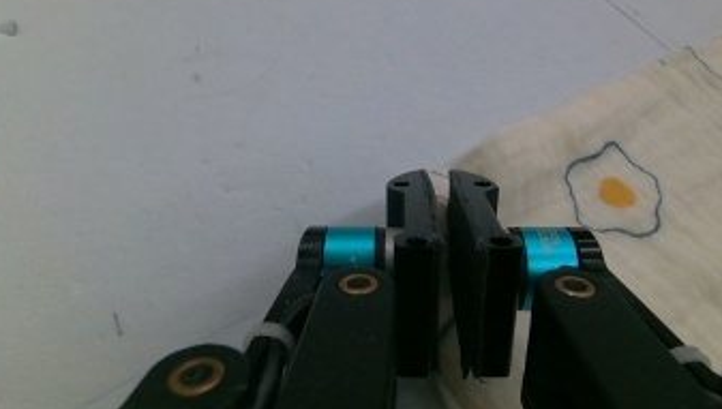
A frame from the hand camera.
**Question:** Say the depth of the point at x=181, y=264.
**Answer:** 0.110 m

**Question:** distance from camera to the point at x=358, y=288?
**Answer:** 0.071 m

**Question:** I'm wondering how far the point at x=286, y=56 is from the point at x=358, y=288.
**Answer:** 0.098 m

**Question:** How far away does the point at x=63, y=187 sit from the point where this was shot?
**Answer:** 0.118 m

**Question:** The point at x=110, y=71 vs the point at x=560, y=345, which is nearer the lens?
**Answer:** the point at x=560, y=345

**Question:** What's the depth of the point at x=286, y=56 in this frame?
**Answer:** 0.146 m

